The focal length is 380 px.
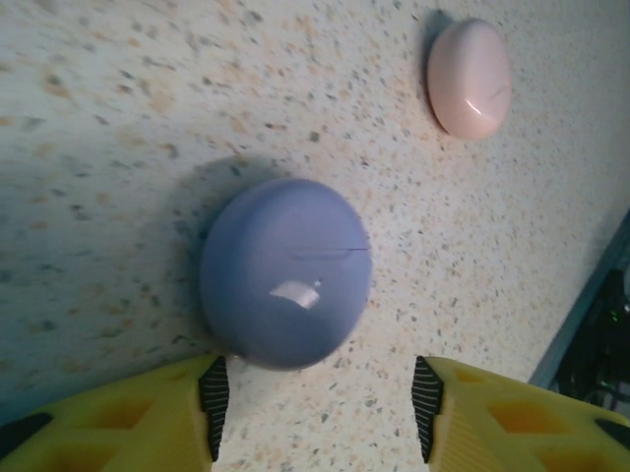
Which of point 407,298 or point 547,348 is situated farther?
point 547,348

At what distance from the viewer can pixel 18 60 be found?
0.070m

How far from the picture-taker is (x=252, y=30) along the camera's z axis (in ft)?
0.337

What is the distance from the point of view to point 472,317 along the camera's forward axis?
7.63 inches

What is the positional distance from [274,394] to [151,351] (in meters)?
0.040

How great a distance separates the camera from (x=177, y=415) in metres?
0.065

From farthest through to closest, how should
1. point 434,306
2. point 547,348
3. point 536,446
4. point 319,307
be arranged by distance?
point 547,348, point 434,306, point 319,307, point 536,446

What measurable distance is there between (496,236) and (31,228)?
0.682 feet

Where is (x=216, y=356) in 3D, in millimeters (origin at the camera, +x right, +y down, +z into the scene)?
(-23, 29, 90)

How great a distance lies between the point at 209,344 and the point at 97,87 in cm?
6.4

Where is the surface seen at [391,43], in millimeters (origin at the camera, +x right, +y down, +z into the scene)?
(29, -72, 144)

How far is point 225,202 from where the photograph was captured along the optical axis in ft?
0.325

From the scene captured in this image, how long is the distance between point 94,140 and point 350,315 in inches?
2.89

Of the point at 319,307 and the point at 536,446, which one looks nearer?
the point at 536,446

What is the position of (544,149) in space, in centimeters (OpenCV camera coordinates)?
(15.8, -5.9, 26.1)

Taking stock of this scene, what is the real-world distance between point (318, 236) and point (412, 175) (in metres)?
0.076

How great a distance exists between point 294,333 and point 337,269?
1.9 cm

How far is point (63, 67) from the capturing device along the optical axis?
2.93 inches

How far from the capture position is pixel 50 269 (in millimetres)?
74

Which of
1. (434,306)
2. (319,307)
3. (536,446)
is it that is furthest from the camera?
(434,306)

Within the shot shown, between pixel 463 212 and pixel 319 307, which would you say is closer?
pixel 319 307

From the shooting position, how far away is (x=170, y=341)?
0.296ft

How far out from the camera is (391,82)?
0.144 meters
